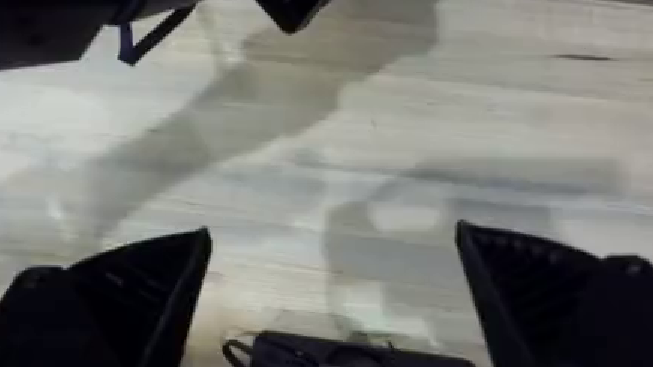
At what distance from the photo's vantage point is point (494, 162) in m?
0.487

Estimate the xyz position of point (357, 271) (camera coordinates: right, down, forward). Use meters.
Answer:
(0.028, 0.081, 0.498)

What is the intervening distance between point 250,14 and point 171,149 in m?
0.143

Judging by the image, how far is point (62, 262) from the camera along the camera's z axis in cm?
52.1

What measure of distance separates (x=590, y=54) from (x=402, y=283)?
26.0cm

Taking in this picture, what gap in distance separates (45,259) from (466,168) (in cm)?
40.4

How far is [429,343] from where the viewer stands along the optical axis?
495 millimetres

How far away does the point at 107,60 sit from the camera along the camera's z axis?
51.0cm

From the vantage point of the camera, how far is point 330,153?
0.497 m

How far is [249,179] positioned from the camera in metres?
0.503

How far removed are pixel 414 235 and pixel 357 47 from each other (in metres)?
0.177

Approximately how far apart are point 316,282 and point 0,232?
12.08 inches

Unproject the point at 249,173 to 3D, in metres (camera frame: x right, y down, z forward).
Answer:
(-0.071, -0.010, 0.503)

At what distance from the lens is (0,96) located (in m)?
0.519

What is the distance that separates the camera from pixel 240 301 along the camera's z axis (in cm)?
50.7

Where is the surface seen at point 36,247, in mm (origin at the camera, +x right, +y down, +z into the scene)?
(-276, 62, 521)

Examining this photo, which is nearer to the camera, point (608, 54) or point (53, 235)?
point (608, 54)

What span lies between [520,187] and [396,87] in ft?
0.465

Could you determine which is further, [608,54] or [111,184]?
[111,184]

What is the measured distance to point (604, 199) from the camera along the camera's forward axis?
48.0 cm
